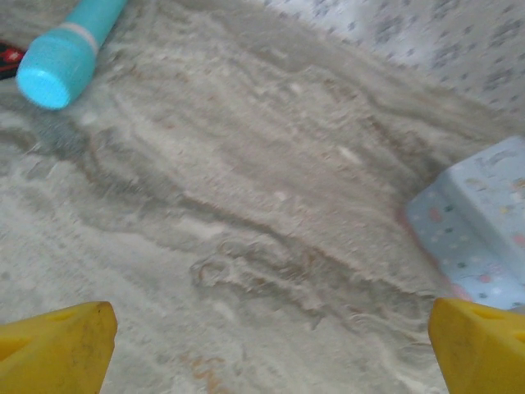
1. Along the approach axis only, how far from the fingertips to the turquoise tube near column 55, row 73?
Roughly 7.1 inches.
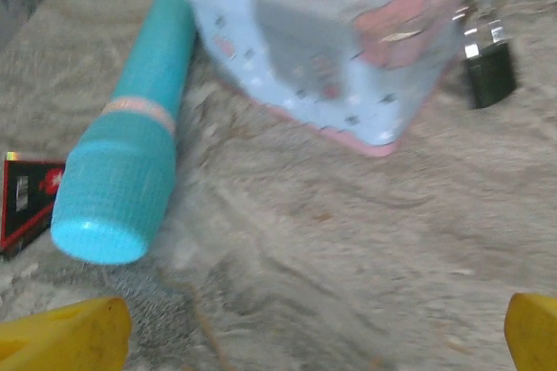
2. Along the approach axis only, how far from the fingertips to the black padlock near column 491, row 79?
Roughly 5.5 inches.
